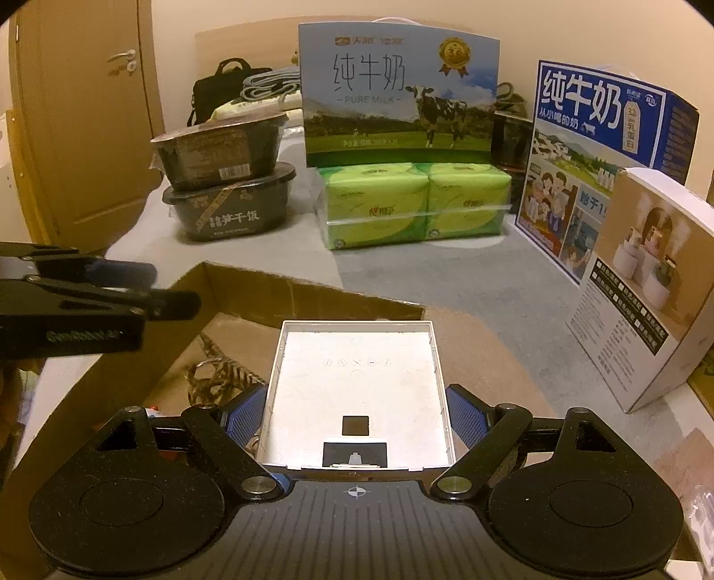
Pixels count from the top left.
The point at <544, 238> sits 41.9 cm from the camera.
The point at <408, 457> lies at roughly 12.2 cm from the camera.
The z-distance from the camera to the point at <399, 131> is 39.1 cm.
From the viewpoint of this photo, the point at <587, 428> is 7.1 cm away.
